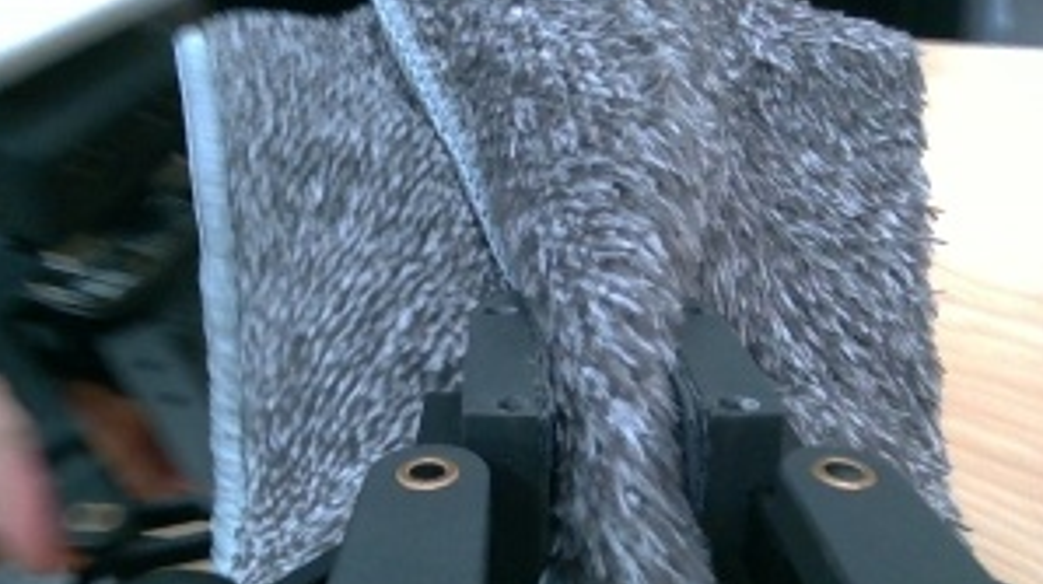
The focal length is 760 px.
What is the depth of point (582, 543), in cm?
8.3
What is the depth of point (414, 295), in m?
0.12
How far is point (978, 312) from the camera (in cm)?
31.7
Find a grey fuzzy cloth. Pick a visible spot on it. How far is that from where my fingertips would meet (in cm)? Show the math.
Where the fingertips would meet: pixel (586, 366), depth ≈ 11.2 cm
Grey fuzzy cloth: pixel (593, 131), depth ≈ 11.1 cm
Forward = object depth - fingertip depth = 11.1 - 11.2 = -0.1 cm
Right of the fingertips ≈ 0.1 cm
Down from the fingertips ≈ -3.4 cm
Distance = √(forward² + right² + down²) = √((-0.1)² + 0.1² + (-3.4)²) = 3.4 cm
